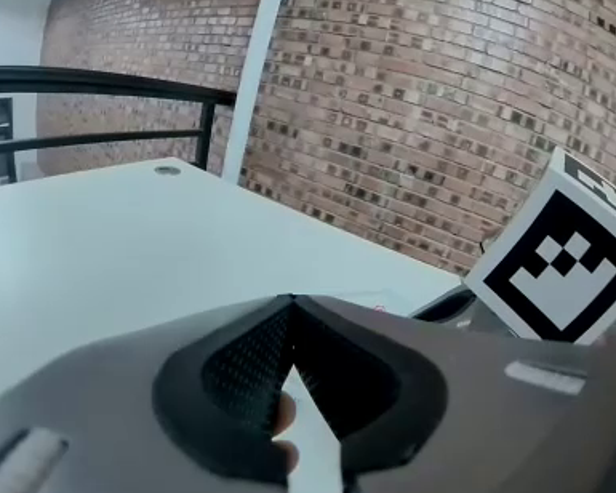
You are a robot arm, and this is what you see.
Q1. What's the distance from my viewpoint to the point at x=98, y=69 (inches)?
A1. Approx. 57.7 inches

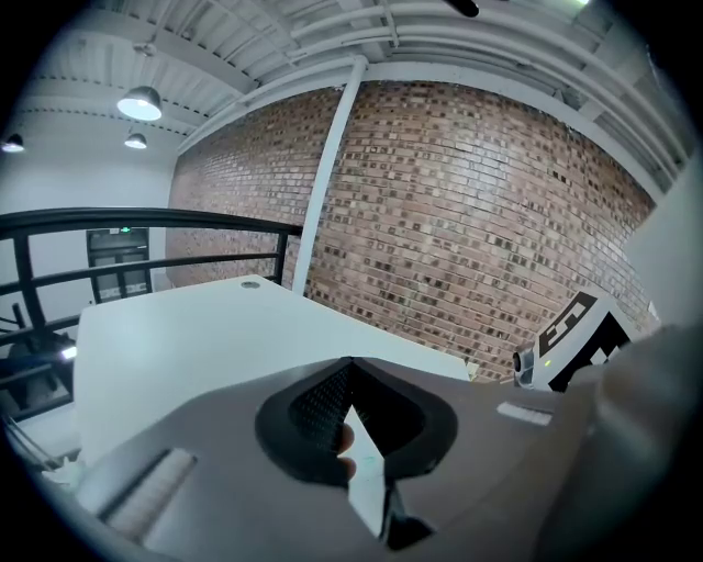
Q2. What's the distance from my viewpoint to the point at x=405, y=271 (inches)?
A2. Approx. 40.9 inches

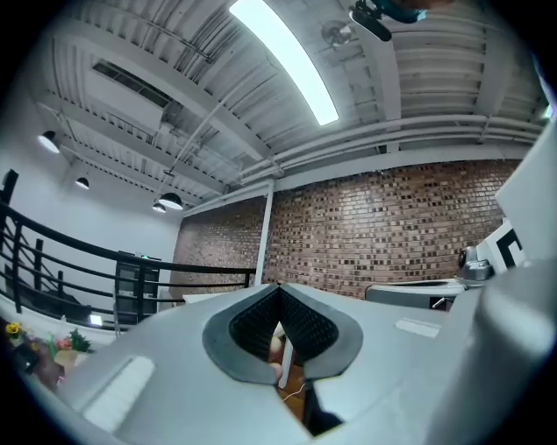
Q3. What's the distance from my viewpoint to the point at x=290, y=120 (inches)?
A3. Approx. 61.4 inches

